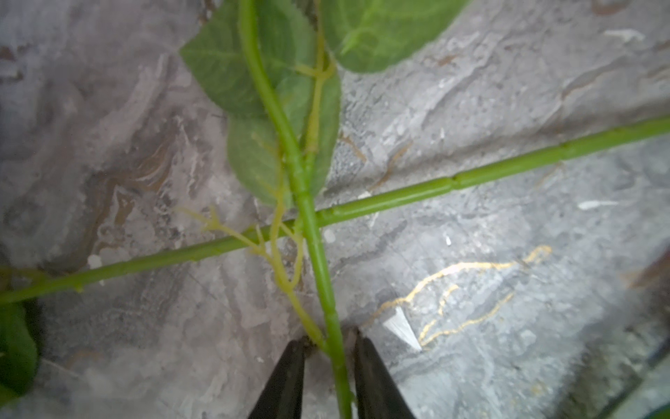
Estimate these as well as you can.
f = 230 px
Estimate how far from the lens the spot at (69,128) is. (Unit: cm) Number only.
9.1
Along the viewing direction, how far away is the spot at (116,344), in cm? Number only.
10.1
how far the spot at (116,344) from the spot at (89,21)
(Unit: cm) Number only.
12.0
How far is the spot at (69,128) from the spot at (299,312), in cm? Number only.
11.3
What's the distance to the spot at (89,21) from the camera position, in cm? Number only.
8.7
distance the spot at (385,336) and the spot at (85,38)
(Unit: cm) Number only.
15.6
